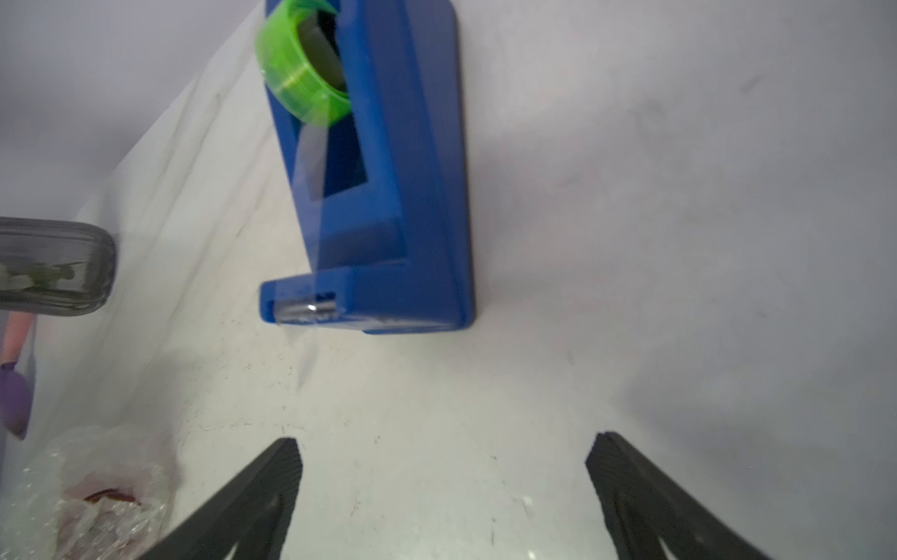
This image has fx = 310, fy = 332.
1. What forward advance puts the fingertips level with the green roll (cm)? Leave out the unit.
5.8
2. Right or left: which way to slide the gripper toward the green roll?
left
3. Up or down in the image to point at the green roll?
up
